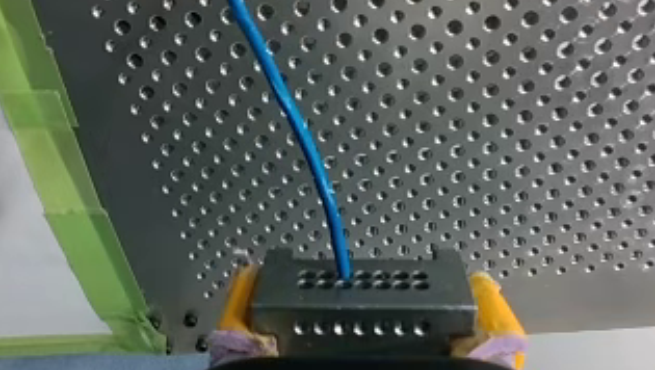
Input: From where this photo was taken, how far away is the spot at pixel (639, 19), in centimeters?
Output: 31.8
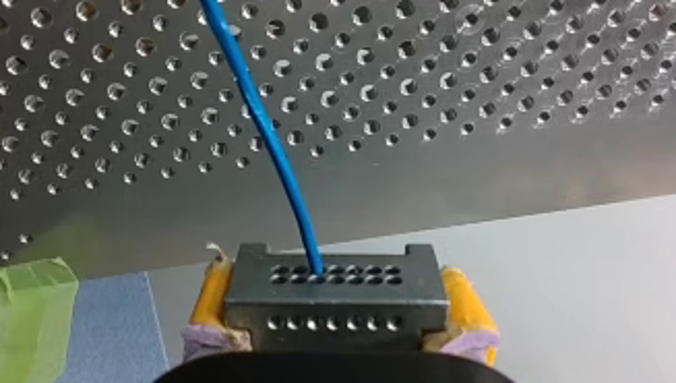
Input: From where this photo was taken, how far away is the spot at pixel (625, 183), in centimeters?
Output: 35.7
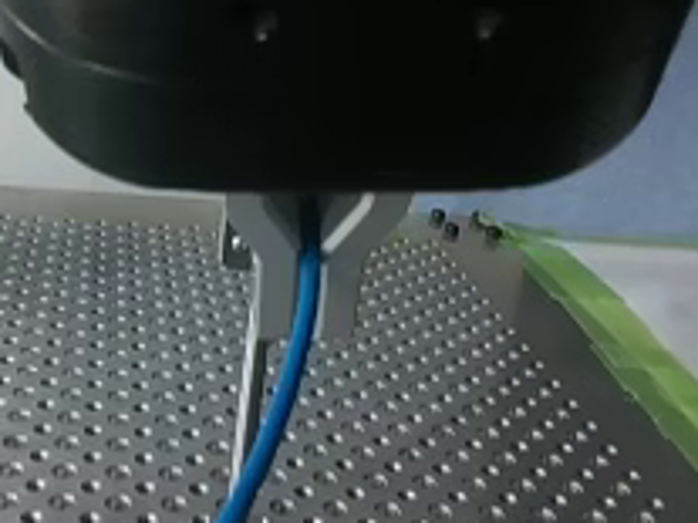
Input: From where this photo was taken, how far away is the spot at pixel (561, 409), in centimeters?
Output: 48.5
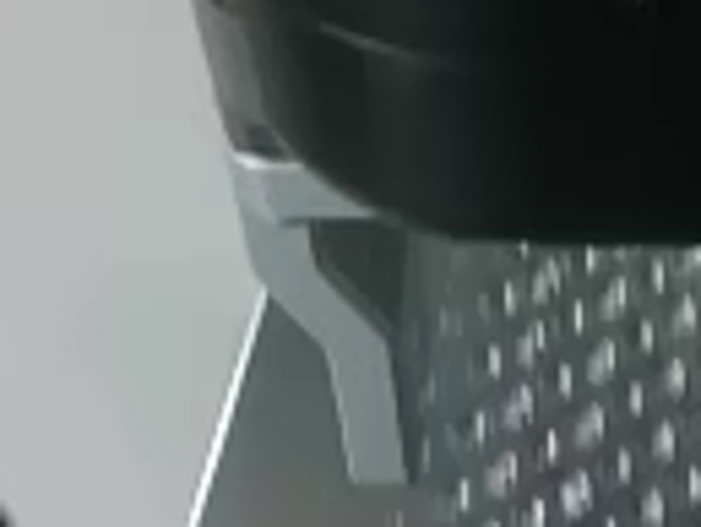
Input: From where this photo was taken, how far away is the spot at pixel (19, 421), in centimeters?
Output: 44.1
